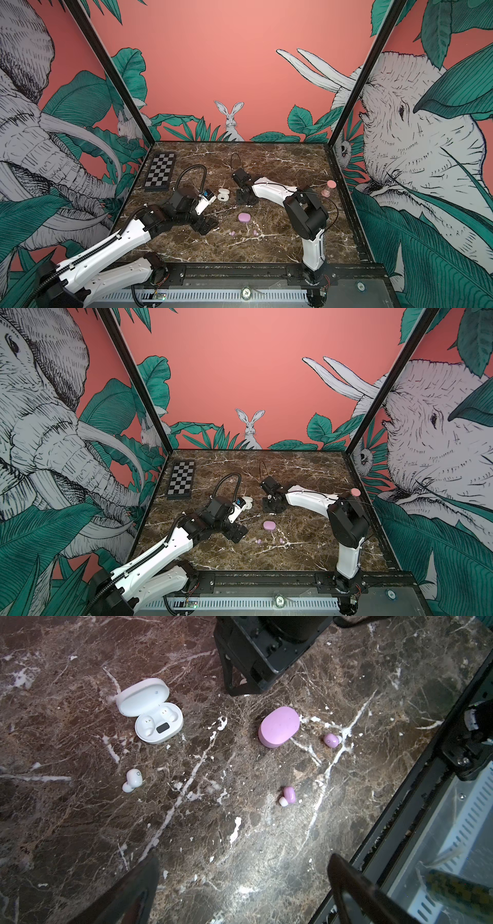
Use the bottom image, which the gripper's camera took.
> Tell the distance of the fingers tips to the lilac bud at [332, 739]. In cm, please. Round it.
Approx. 22 cm.
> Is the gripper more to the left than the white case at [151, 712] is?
No.
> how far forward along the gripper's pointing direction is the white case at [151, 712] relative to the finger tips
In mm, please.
Approx. 163 mm.
